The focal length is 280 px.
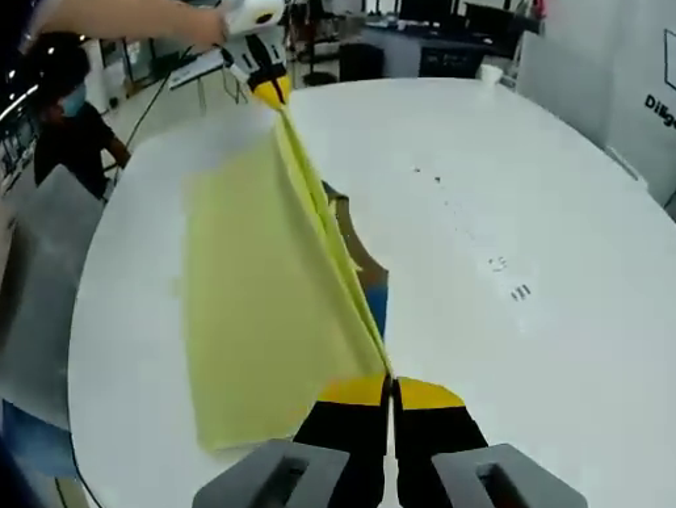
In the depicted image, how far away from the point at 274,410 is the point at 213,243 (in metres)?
0.208

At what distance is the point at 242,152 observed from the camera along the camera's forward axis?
44.4 centimetres

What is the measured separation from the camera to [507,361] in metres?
0.203

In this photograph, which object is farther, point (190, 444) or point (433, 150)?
point (433, 150)

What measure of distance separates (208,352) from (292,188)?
0.221 metres

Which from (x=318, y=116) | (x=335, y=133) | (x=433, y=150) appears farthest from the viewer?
(x=318, y=116)

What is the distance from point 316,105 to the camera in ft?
1.860

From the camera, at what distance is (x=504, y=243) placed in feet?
0.940

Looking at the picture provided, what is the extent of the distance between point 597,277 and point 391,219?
0.285 meters

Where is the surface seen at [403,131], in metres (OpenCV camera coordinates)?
(0.114, -0.224, 0.464)

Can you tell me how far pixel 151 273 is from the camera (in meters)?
0.302

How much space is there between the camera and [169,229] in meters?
0.349

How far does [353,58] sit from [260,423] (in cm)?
290.9

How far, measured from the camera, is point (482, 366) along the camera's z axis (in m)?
0.204

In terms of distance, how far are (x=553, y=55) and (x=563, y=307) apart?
1008 millimetres

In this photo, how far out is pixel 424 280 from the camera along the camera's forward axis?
0.877ft

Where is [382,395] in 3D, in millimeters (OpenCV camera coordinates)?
(14, 51, 90)

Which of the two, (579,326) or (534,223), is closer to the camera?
(579,326)

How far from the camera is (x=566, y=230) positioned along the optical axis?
291 mm

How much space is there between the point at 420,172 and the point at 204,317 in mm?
338

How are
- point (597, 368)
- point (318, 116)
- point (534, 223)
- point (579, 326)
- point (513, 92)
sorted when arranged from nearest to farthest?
point (597, 368), point (579, 326), point (534, 223), point (318, 116), point (513, 92)

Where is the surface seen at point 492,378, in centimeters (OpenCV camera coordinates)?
(12.9, 11.0, 19.6)

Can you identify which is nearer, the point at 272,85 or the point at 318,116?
the point at 272,85
